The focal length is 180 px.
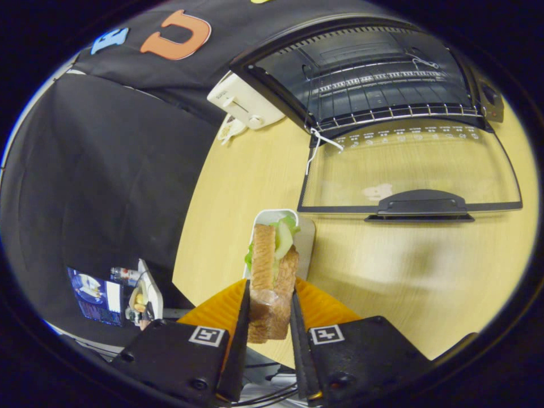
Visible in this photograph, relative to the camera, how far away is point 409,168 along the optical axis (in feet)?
0.544

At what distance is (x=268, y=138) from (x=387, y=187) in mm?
275

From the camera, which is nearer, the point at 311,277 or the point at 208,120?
the point at 311,277

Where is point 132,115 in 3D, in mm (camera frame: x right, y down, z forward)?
(-654, -485, 557)

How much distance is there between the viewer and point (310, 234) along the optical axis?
21.6 centimetres

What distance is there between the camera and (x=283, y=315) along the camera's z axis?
0.098m

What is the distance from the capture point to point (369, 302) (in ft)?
0.488

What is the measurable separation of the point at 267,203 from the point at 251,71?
23.1 centimetres

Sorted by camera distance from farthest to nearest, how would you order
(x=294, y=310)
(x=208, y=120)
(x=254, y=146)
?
(x=208, y=120) → (x=254, y=146) → (x=294, y=310)

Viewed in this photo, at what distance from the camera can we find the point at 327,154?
10.13 inches

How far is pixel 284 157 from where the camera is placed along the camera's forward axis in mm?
317

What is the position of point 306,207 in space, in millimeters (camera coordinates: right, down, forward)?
(44, 5, 233)

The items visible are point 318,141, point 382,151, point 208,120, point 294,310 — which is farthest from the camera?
point 208,120

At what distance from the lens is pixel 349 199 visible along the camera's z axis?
210 millimetres

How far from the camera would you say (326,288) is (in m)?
0.191

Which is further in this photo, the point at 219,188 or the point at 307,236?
the point at 219,188

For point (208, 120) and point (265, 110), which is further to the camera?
point (208, 120)

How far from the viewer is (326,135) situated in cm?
25.5

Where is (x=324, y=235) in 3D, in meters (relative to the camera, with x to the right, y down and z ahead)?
(0.066, 0.045, 0.220)

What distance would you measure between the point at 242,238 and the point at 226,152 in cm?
30.1

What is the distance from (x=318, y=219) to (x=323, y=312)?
0.160 metres

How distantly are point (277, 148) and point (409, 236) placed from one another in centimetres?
28.3

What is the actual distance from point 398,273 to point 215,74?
2.694 ft
